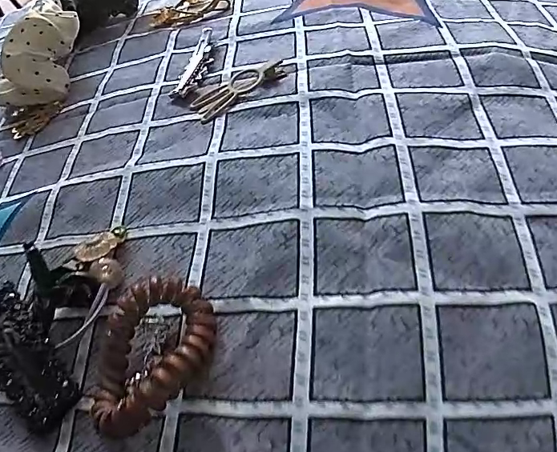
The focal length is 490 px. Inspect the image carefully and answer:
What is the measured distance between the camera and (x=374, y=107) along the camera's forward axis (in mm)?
232

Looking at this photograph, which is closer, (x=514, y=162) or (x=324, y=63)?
(x=514, y=162)

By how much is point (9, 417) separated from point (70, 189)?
0.398 ft

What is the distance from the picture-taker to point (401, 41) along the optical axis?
0.27 metres

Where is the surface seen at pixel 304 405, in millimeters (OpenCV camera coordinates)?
(9, 56, 148)

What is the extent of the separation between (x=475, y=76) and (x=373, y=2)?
0.352ft

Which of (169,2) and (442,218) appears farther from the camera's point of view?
(169,2)

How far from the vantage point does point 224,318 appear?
0.569 feet

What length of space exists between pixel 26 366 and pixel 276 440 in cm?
10.2

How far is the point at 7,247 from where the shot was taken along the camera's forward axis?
225mm

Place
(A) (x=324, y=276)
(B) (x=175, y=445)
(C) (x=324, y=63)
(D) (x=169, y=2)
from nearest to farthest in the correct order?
(B) (x=175, y=445) < (A) (x=324, y=276) < (C) (x=324, y=63) < (D) (x=169, y=2)

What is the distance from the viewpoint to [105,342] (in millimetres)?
162

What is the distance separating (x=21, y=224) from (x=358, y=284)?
17.3 cm

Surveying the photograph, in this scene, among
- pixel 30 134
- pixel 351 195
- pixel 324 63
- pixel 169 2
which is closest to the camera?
pixel 351 195

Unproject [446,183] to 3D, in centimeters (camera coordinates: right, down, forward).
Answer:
(6.9, -2.0, 19.6)

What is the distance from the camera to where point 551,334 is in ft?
0.48

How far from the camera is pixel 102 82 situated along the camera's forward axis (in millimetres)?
310

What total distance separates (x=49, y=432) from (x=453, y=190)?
0.18 m

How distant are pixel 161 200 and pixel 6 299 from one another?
0.273 ft

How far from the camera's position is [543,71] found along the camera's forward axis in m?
0.24

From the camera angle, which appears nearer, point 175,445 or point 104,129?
point 175,445

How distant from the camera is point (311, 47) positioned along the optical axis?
279mm

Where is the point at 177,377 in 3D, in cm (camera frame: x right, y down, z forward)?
(-3.1, 4.7, 14.6)
